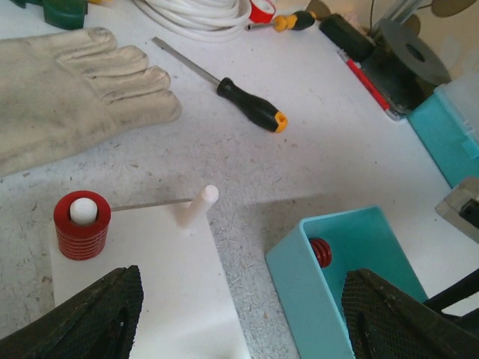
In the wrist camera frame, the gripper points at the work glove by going up.
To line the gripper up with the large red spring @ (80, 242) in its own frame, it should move 3.8 in left and 1.2 in down.
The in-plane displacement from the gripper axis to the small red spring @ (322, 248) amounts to 2.9 in right and 4.4 in down.
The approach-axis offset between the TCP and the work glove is 7.6 in.
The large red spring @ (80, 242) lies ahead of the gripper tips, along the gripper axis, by 2.5 in.
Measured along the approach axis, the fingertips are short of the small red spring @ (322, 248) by 6.3 in.
